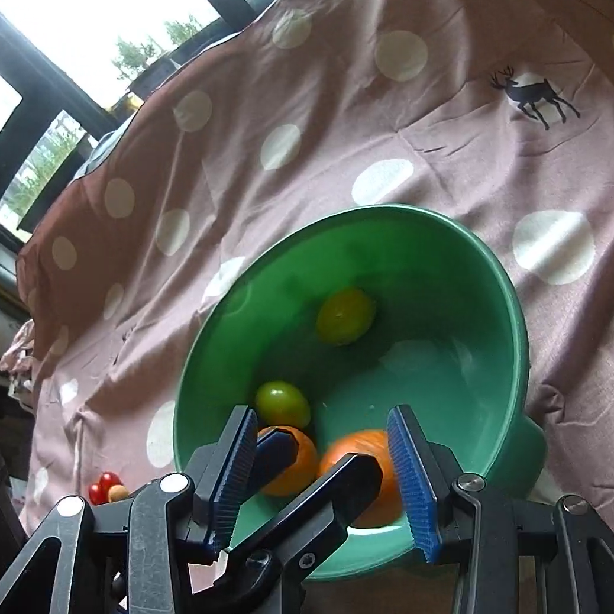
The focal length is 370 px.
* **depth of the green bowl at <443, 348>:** 21.6 centimetres.
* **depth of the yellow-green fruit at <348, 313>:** 24.3 centimetres.
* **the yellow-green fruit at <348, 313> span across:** 4.5 centimetres.
